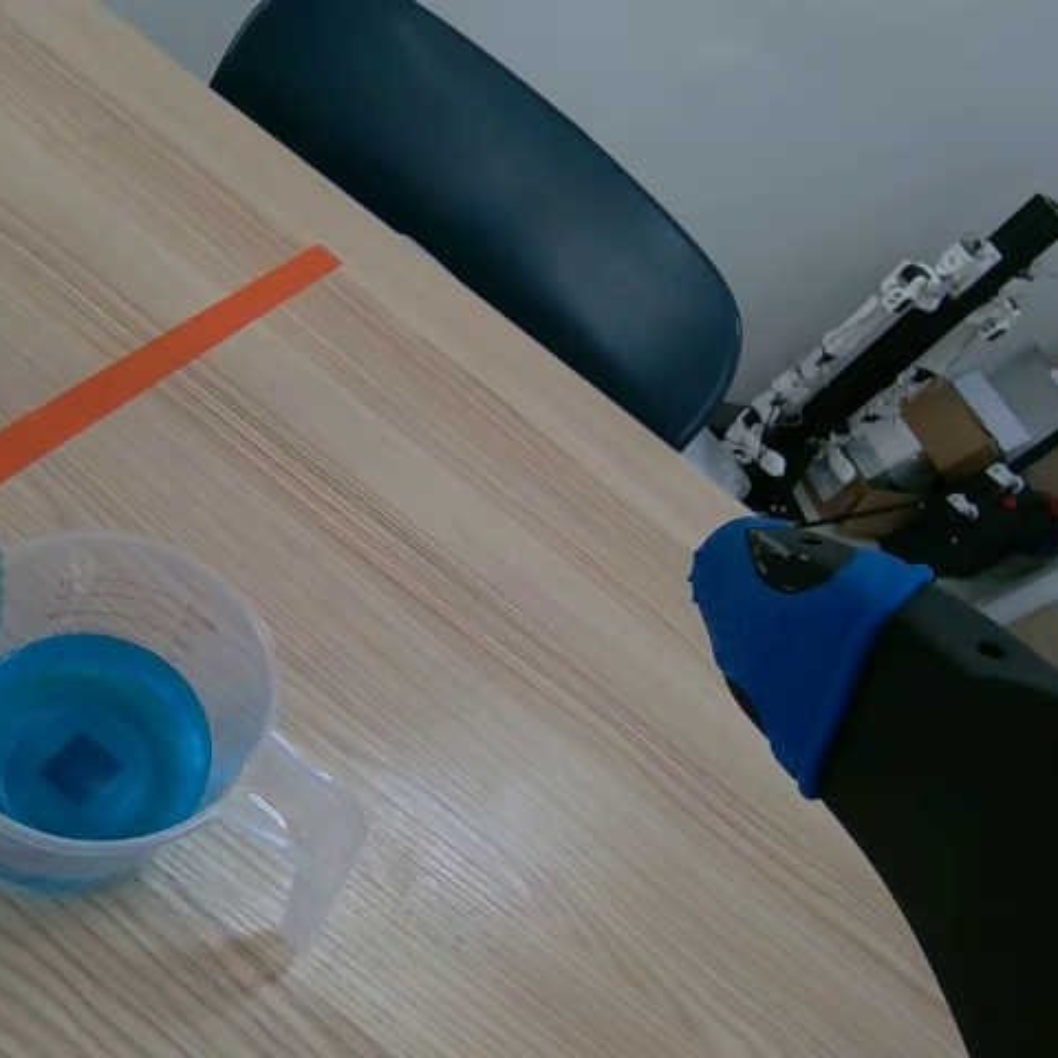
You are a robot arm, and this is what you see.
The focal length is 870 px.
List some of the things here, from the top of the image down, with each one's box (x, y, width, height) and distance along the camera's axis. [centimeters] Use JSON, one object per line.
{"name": "dark blue chair", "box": [212, 0, 529, 447], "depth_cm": 60.7}
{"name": "cardboard box", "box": [902, 384, 96, 99], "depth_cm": 186.9}
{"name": "cardboard box", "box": [802, 458, 117, 80], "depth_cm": 197.8}

